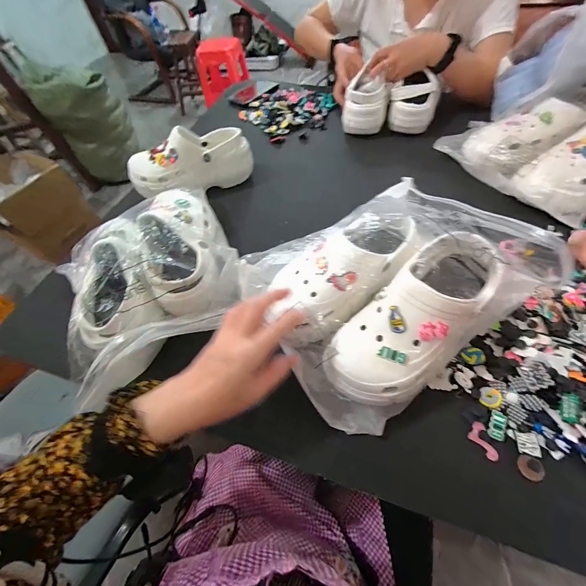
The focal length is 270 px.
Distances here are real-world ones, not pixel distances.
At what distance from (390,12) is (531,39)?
0.395 metres

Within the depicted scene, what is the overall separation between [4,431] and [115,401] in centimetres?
76.9

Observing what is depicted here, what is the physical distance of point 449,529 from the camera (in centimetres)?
90.2

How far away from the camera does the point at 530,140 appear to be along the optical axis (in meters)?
0.529

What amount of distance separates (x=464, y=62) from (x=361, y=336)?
767 mm

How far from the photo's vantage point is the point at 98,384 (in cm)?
32.6

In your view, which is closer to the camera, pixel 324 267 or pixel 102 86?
pixel 324 267

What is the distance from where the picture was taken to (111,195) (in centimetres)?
211.1

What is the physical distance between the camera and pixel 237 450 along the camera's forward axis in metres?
0.552

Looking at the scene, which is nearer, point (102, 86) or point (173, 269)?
point (173, 269)

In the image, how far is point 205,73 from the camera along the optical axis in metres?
2.216

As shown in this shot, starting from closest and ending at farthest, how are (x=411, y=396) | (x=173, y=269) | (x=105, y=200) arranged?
(x=411, y=396), (x=173, y=269), (x=105, y=200)

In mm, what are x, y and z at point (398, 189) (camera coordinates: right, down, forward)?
(166, -162, 432)

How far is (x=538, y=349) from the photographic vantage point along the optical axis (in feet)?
1.137

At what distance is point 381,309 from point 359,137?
0.586 metres

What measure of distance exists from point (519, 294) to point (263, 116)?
735mm

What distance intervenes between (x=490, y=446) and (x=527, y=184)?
45.5 centimetres

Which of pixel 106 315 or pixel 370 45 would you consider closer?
pixel 106 315

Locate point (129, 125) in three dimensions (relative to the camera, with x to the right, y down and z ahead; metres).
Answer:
(-1.036, -1.056, 1.723)

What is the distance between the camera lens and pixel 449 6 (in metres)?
0.716

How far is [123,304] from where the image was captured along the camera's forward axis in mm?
339

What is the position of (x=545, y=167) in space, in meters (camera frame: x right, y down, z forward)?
(0.432, -0.216, 0.473)

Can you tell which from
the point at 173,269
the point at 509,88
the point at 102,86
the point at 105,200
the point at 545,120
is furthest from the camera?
the point at 105,200
